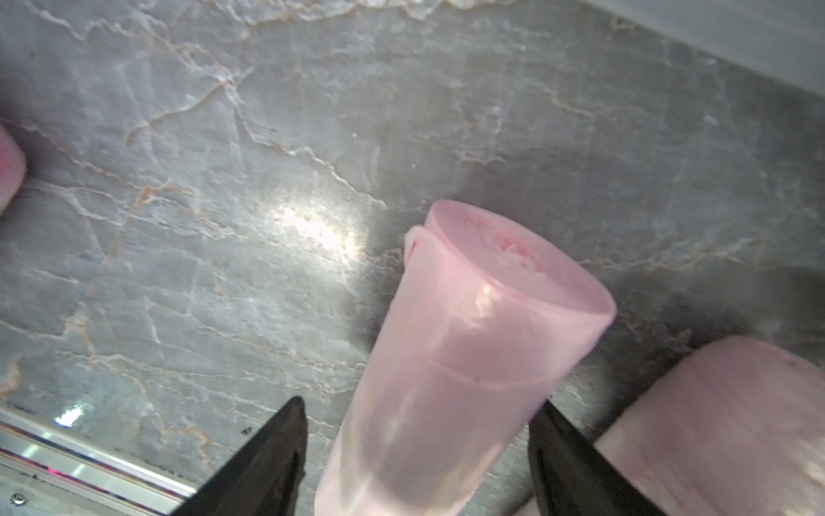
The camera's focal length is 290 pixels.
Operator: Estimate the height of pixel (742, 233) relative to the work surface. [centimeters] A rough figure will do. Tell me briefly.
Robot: It's 0 centimetres up.
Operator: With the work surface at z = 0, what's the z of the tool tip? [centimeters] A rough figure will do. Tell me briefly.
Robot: I'd estimate 2 centimetres.
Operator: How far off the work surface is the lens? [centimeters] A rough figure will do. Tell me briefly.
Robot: The camera is at 9 centimetres.
